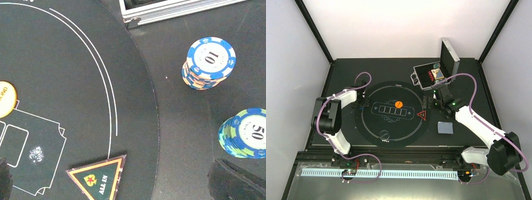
gripper has to go right for the red triangle marker @ (97,182)? Return a boolean.
Answer:
false
Would the hand remain short of the red triangle marker @ (97,182) following a 7 inches forward move along its axis? Return a boolean.
Answer:
false
